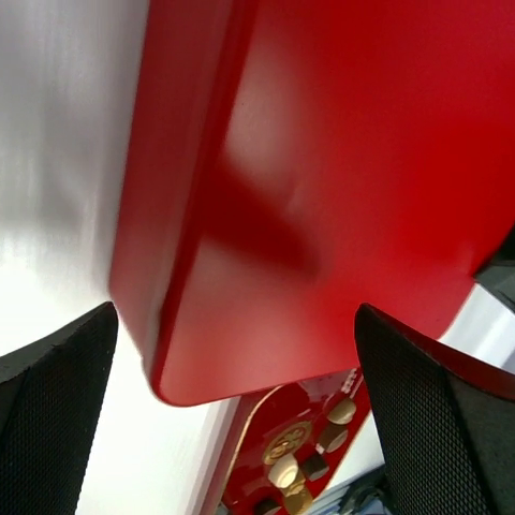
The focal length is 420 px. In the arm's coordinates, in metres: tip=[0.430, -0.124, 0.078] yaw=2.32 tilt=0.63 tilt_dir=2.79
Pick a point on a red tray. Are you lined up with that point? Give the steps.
Red tray: at (335, 156)
Spot straight below the gripper: (235, 311)
Gap right in the image ≈ 0.033 m
Gap up in the image ≈ 0.053 m
Image right, in the arm's axes = (cos(yaw), sin(yaw)) = (cos(2.32), sin(2.32)) = (-0.681, 0.732)
Image up, in the arm's axes = (-sin(yaw), cos(yaw)) = (-0.732, -0.681)
Move = gap right * image right + gap up * image up = 0.033 * (-0.681, 0.732) + 0.053 * (-0.732, -0.681) = (-0.061, -0.012) m
New position = tip + move = (0.430, -0.124) + (-0.061, -0.012) = (0.369, -0.136) m
Length of the move = sqrt((-0.061)^2 + (-0.012)^2) = 0.062 m
Lined up (within 0.02 m)? 0.062 >= 0.02, so no
